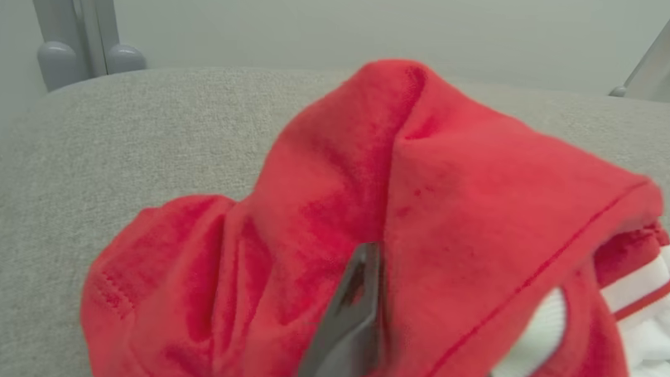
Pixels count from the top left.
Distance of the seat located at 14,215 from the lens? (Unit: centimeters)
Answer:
19.5
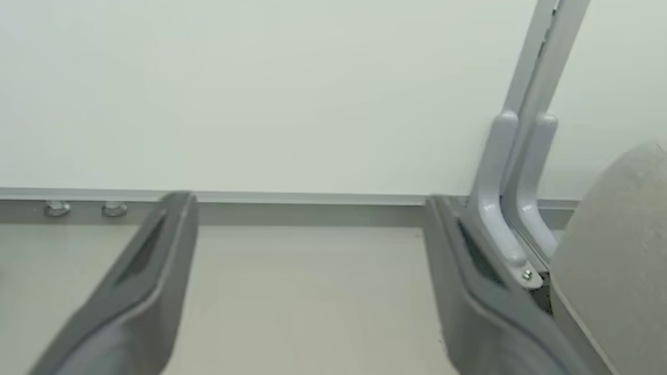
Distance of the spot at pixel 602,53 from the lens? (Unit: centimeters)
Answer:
86.8
